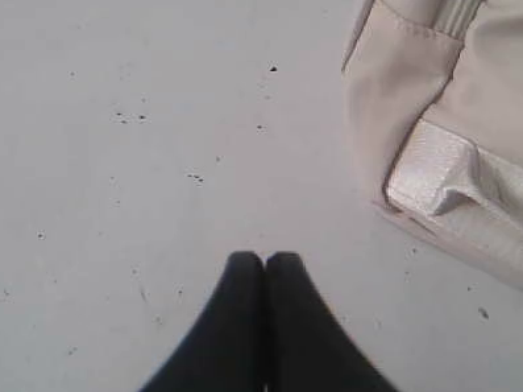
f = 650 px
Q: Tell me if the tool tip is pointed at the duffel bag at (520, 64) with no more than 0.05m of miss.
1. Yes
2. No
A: 2. No
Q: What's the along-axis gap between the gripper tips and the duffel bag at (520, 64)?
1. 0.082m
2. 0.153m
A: 2. 0.153m
